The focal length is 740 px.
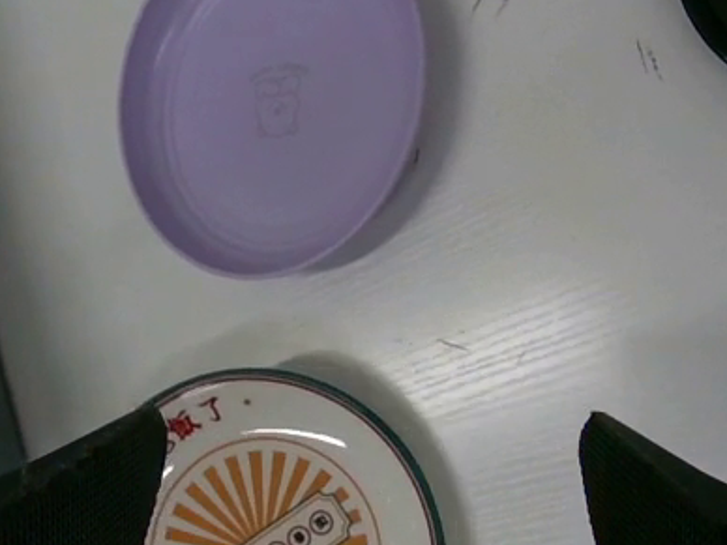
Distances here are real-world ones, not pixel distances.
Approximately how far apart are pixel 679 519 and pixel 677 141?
10.27 inches

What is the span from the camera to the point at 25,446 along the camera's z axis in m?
0.519

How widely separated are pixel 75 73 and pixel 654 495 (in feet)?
1.613

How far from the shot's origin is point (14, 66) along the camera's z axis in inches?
21.03

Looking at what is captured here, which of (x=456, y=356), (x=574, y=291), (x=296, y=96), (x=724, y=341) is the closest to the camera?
(x=724, y=341)

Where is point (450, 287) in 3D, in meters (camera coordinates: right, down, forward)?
(0.044, 0.008, 0.367)

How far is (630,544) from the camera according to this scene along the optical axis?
11.1 cm

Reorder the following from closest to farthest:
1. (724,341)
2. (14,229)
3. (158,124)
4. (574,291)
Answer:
1. (724,341)
2. (574,291)
3. (158,124)
4. (14,229)

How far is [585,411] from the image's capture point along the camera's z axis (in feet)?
1.087

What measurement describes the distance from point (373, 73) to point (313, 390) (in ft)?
0.546

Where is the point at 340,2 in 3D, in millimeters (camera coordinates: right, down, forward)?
(-12, -142, 401)

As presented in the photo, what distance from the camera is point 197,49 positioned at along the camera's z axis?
1.469ft

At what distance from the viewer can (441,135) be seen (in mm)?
373

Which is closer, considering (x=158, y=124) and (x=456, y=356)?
(x=456, y=356)

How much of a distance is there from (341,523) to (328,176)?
182 millimetres

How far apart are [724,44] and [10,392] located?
49.2cm

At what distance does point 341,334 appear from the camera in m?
0.396

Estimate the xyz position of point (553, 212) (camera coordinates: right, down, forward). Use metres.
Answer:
(0.089, -0.028, 0.343)

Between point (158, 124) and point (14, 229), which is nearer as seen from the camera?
point (158, 124)

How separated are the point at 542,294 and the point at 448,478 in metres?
0.104

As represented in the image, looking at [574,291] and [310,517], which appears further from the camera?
[310,517]

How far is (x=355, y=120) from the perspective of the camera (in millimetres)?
394

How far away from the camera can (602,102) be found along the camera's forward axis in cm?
33.4
